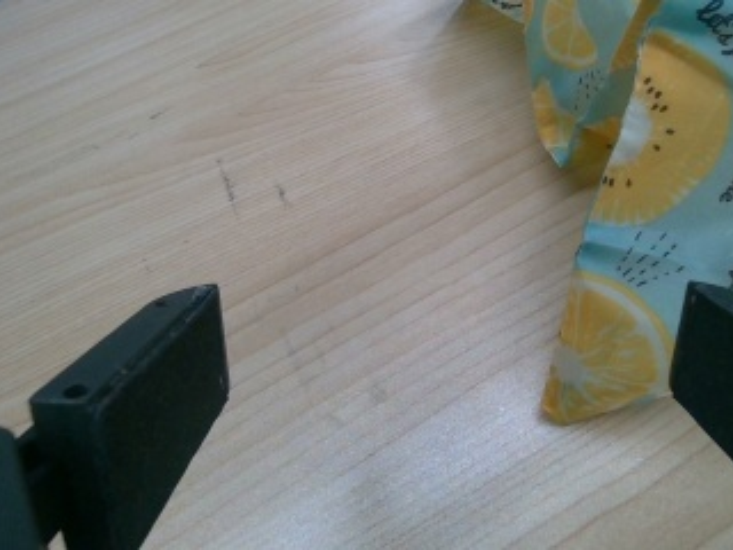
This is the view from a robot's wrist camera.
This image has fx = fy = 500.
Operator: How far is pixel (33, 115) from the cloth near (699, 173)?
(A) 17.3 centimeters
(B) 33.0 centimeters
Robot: B
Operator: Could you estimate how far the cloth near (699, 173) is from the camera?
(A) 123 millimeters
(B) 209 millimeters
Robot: A
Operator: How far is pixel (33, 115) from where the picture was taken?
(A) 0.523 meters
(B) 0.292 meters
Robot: B
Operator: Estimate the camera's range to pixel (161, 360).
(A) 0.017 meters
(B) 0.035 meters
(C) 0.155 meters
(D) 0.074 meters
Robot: D
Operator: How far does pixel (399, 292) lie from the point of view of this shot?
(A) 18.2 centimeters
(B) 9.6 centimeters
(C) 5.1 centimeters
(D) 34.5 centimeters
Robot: A
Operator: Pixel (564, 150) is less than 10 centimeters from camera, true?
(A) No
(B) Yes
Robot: A
